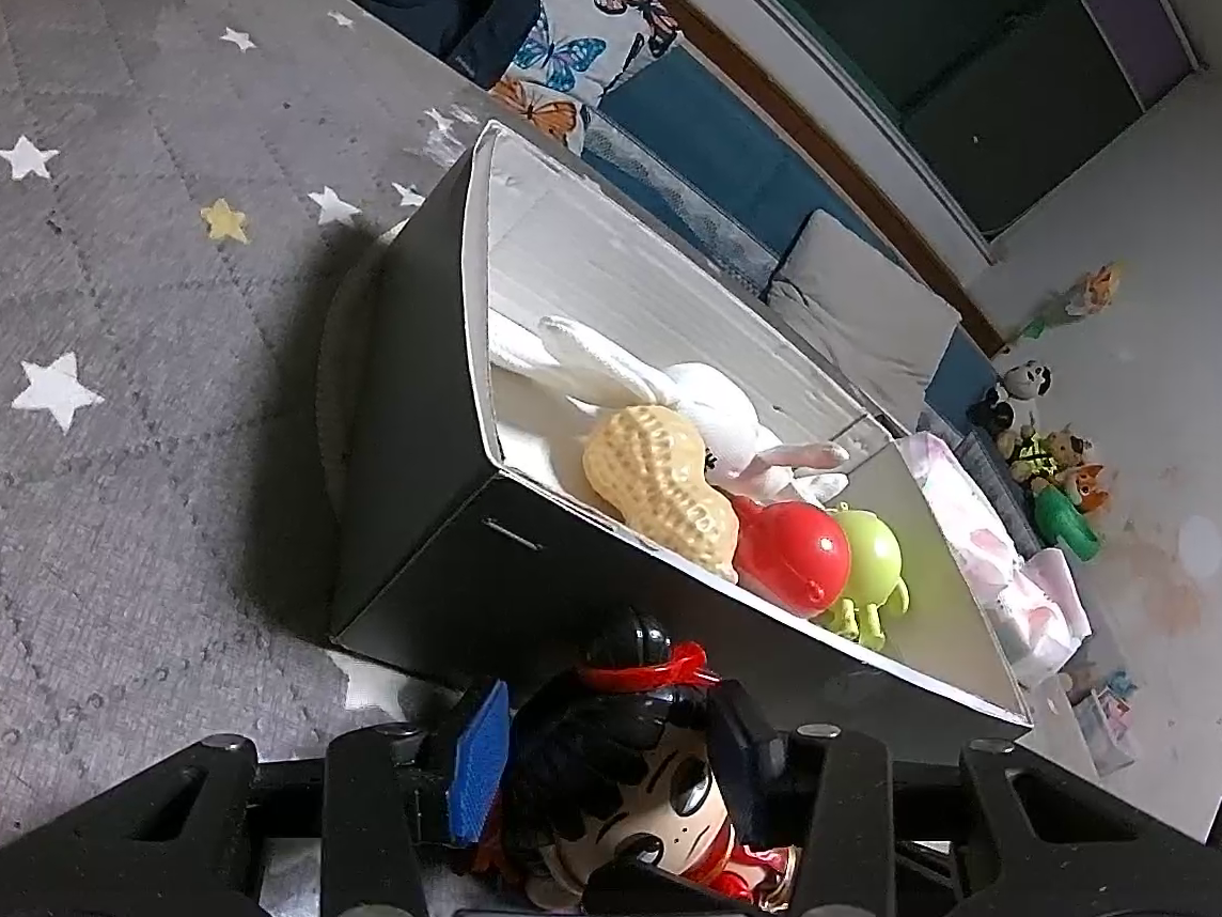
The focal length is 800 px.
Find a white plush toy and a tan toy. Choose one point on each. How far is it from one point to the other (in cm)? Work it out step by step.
White plush toy: at (569, 359), depth ≈ 27.6 cm
Tan toy: at (646, 451), depth ≈ 27.5 cm
Gap across the image ≈ 4.2 cm
Depth gap = 27.6 - 27.5 = 0.1 cm
Distance = sqrt(gap across the image^2 + depth gap^2) = sqrt(4.2^2 + 0.1^2) = 4.2 cm
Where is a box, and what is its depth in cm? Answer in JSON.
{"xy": [481, 562], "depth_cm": 16.2}
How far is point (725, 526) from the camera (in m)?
0.275
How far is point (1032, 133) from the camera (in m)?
2.637
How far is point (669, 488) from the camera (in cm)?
27.2
